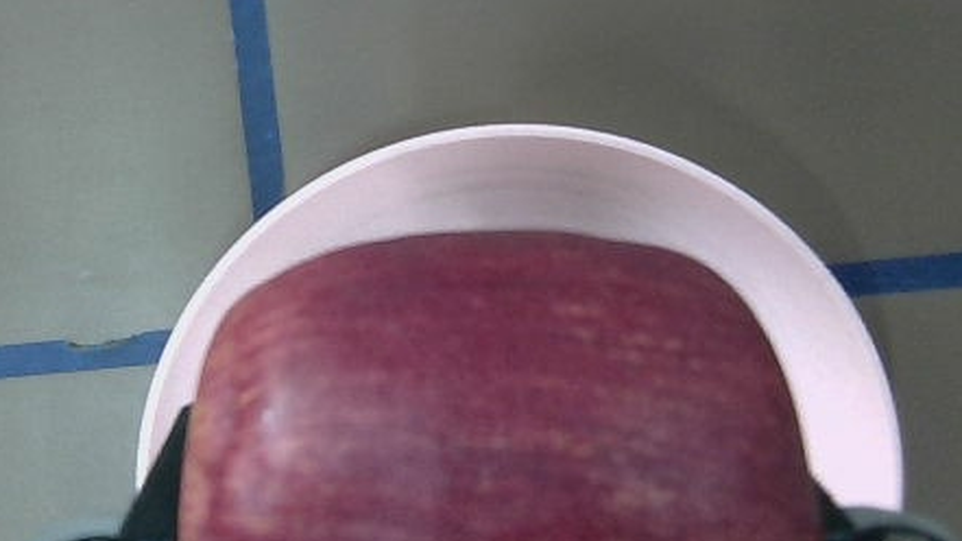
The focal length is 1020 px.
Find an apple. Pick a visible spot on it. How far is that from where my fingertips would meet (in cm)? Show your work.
Where the fingertips would meet: pixel (464, 448), depth: about 15.9 cm
Apple: pixel (496, 489), depth: about 10.6 cm
Forward = object depth - fingertip depth = 10.6 - 15.9 = -5.3 cm
Right of the fingertips: about 0.0 cm
Down from the fingertips: about -0.9 cm
Distance = sqrt(forward^2 + right^2 + down^2) = sqrt((-5.3)^2 + 0.0^2 + (-0.9)^2) = 5.4 cm
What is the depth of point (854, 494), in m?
0.267
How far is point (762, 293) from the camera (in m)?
0.265
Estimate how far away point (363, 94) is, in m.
0.280
